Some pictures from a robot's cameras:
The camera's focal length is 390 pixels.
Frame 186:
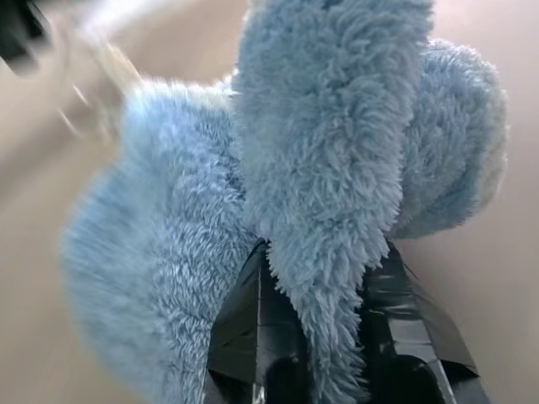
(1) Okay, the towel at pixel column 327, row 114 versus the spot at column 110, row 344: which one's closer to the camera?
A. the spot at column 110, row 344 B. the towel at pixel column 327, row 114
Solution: B
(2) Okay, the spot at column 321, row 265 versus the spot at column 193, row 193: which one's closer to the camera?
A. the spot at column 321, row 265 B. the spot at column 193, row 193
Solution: A
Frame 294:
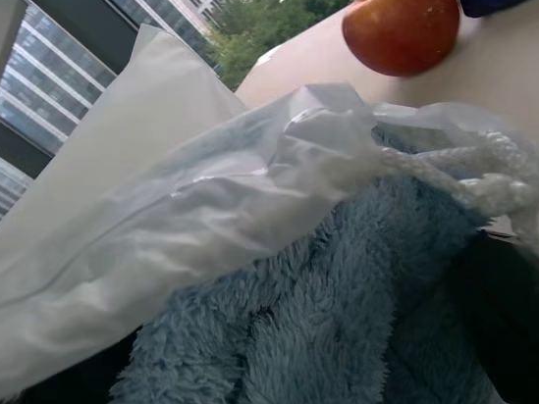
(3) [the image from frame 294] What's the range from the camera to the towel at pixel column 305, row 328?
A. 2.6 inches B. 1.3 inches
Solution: A
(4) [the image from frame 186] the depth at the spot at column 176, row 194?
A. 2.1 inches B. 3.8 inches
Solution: B
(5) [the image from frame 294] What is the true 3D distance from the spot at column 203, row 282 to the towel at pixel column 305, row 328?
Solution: 0.8 inches.
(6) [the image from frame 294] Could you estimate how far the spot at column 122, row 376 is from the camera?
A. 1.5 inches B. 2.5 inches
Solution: B
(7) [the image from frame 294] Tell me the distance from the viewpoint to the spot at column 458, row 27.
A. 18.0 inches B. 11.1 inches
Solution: B
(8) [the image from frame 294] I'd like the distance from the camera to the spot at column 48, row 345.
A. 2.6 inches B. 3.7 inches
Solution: A
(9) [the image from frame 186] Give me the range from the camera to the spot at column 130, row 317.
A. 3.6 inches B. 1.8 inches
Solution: A
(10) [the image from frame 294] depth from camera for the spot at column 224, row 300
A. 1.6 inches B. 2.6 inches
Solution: B
